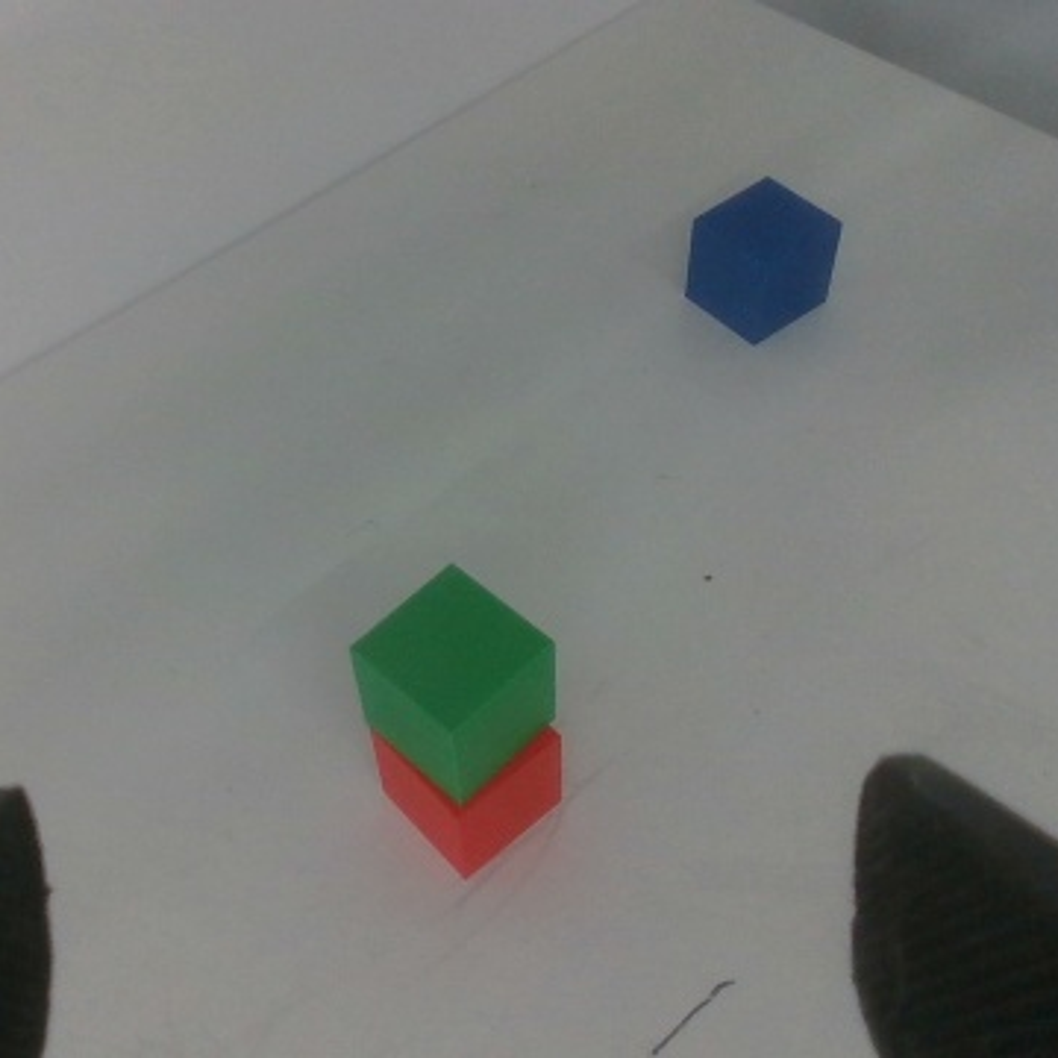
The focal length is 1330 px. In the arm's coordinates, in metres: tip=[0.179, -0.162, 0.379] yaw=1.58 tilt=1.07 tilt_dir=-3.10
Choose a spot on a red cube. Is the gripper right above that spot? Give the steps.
Red cube: at (474, 800)
Going straight down, the gripper lands: below the image
Error right in the image ≈ -0.007 m
Error up in the image ≈ 0.185 m
Image right, in the arm's axes = (cos(yaw), sin(yaw)) = (cos(1.58), sin(1.58)) = (-0.009, 1.000)
Image up, in the arm's axes = (-sin(yaw), cos(yaw)) = (-1.000, -0.009)
Move = error right × image right + error up × image up = -0.007 × (-0.009, 1.000) + 0.185 × (-1.000, -0.009) = (-0.185, -0.009) m
New position = tip + move = (0.179, -0.162) + (-0.185, -0.009) = (-0.006, -0.171) m
Distance to move = √((-0.185)² + (-0.009)²) = 0.185 m
Lined up (within 0.02 m)? 0.185 ≥ 0.02, so no
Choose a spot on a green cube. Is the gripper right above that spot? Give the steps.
Green cube: at (456, 674)
Going straight down, the gripper lands: below the image
Error right in the image ≈ -0.009 m
Error up in the image ≈ 0.200 m
Image right, in the arm's axes = (cos(yaw), sin(yaw)) = (cos(1.58), sin(1.58)) = (-0.009, 1.000)
Image up, in the arm's axes = (-sin(yaw), cos(yaw)) = (-1.000, -0.009)
Move = error right × image right + error up × image up = -0.009 × (-0.009, 1.000) + 0.200 × (-1.000, -0.009) = (-0.200, -0.011) m
New position = tip + move = (0.179, -0.162) + (-0.200, -0.011) = (-0.021, -0.173) m
Distance to move = √((-0.200)² + (-0.011)²) = 0.200 m
Lined up (within 0.02 m)? 0.200 ≥ 0.02, so no
